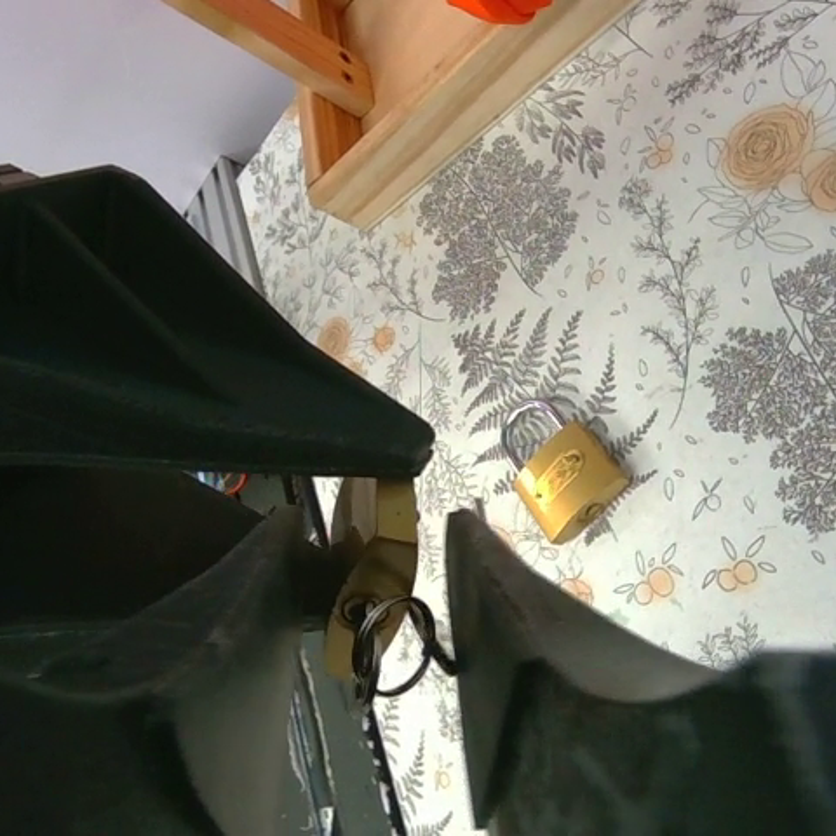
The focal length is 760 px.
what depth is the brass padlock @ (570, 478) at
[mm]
355 mm.
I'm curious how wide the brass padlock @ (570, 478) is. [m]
It's about 0.05 m across.
